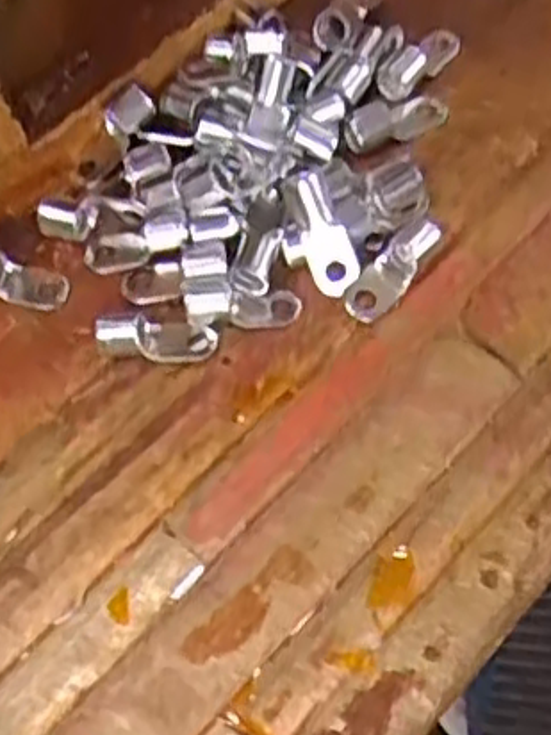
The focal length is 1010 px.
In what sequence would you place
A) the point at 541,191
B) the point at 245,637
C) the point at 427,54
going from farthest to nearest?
1. the point at 427,54
2. the point at 541,191
3. the point at 245,637

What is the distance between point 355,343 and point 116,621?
0.320 feet

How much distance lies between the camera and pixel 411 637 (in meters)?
0.23

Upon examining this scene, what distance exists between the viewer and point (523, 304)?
0.28 meters

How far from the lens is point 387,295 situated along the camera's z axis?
284mm

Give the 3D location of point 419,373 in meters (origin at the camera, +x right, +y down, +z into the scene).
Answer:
(0.038, 0.002, 0.270)

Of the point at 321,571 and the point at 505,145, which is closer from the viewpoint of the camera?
the point at 321,571

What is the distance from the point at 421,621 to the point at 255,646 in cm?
4.0

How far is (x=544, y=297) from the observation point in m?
0.28

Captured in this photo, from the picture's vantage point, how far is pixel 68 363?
0.29 metres

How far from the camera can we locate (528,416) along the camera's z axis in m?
0.26

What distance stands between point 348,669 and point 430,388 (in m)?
0.08

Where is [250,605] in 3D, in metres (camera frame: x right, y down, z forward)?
(-0.006, 0.058, 0.240)

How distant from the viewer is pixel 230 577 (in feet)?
0.81

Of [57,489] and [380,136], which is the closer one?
[57,489]

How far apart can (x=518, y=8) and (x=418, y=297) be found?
0.373 feet

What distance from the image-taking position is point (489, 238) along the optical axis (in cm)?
29.1

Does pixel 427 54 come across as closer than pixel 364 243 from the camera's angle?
No

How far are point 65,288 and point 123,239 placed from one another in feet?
0.07

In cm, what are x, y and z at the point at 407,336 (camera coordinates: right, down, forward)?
(3.6, -0.8, 27.6)

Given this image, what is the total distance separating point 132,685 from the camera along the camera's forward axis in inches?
9.20

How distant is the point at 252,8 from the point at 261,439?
5.75 inches

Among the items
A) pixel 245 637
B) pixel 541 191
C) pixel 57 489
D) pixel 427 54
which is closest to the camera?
pixel 245 637
